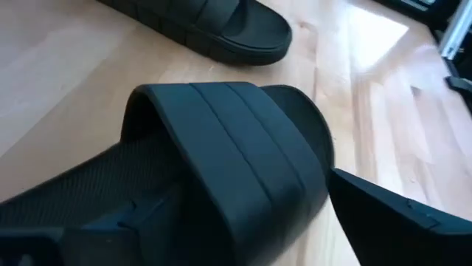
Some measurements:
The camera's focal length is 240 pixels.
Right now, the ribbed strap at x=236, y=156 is 0.6 in from the gripper tips.
